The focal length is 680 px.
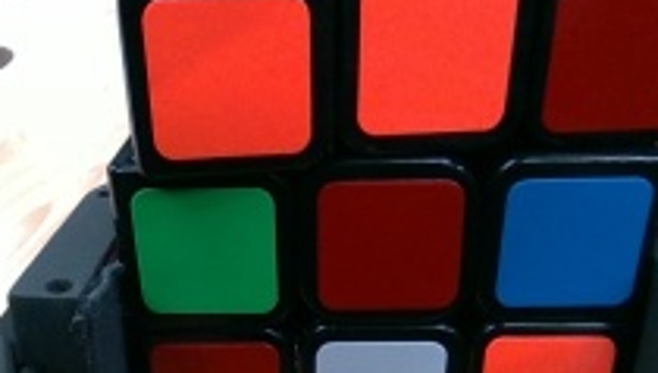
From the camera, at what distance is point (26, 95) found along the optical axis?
38.7 centimetres

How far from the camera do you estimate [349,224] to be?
77 mm

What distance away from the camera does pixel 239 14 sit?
0.220ft

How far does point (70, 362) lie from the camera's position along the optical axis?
0.070 m

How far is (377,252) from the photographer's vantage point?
0.079m

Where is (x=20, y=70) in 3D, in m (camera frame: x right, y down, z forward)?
(-0.192, -0.072, 0.414)

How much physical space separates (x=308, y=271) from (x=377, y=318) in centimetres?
1.0

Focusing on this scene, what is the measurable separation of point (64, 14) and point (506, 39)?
1.548ft

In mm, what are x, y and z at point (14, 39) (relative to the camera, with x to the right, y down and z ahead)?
(-214, -100, 453)

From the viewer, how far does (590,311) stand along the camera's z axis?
0.270 ft

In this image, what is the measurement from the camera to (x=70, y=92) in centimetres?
38.7

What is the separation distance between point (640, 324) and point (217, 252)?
0.051m

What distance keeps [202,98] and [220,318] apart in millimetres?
27

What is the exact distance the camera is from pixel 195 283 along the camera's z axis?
0.080 meters

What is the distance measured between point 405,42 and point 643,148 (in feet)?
0.098

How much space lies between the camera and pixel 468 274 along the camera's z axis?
8.0 cm

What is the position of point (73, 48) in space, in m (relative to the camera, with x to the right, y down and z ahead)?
(-0.166, -0.089, 0.436)
